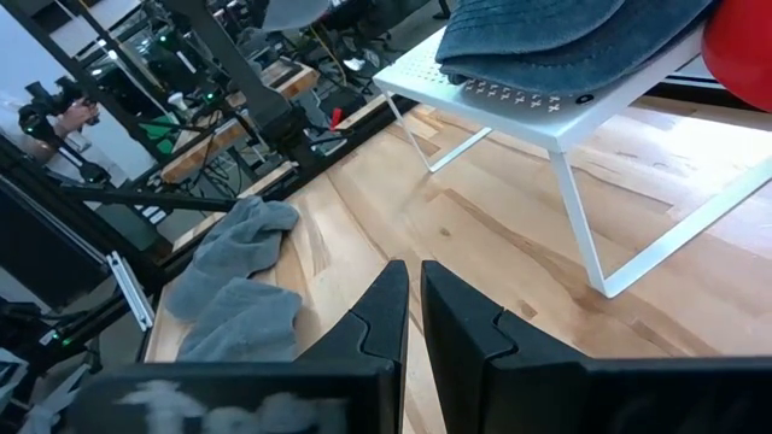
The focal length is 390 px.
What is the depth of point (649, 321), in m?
0.273
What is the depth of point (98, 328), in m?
0.740
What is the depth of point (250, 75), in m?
0.653
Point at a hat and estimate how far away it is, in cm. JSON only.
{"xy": [577, 65], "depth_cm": 20.1}
